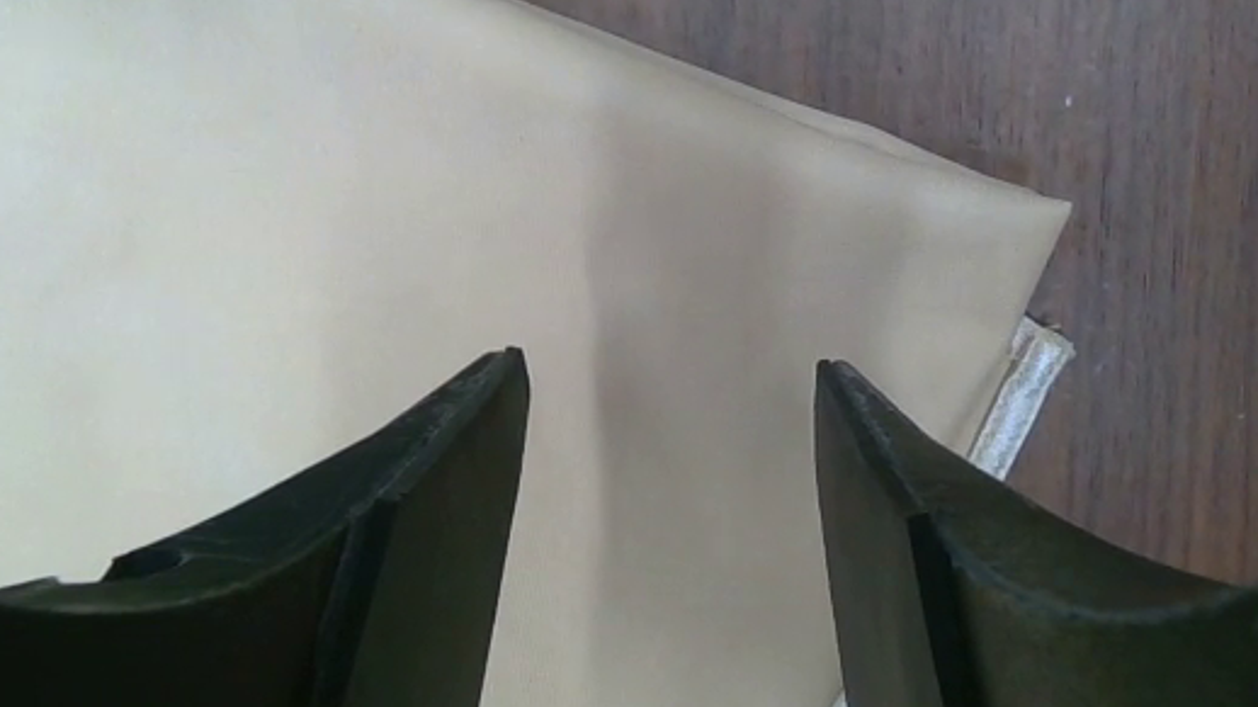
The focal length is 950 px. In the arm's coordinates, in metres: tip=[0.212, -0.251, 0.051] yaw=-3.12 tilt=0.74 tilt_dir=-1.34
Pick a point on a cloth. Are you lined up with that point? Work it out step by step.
Cloth: pixel (263, 168)
Spot straight below the gripper: (712, 327)
Offset right in the image: about -0.092 m
Offset up in the image: about 0.030 m
Image right, in the arm's axes = (cos(yaw), sin(yaw)) = (cos(-3.12), sin(-3.12)) = (-1.000, -0.022)
Image up, in the arm's axes = (-sin(yaw), cos(yaw)) = (0.022, -1.000)
Move = offset right * image right + offset up * image up = -0.092 * (-1.000, -0.022) + 0.030 * (0.022, -1.000) = (0.093, -0.028) m
Goal = tip + move = (0.212, -0.251) + (0.093, -0.028) = (0.305, -0.279) m
Length of the move = sqrt(0.093^2 + (-0.028)^2) = 0.097 m
Lined up (within 0.02 m)? 0.097 >= 0.02, so no
